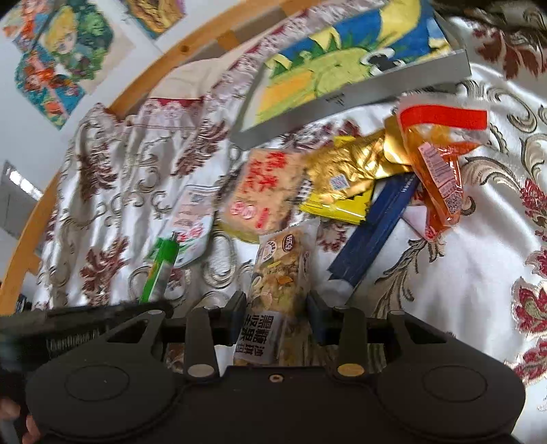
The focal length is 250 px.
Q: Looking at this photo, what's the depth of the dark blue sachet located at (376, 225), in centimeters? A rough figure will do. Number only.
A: 19
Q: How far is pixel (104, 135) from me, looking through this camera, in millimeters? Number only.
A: 550
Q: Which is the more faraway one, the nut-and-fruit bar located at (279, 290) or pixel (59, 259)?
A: pixel (59, 259)
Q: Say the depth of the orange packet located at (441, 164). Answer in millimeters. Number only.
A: 145
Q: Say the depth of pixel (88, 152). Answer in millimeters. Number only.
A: 509
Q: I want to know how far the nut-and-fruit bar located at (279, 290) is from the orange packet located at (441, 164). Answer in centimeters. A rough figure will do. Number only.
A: 14
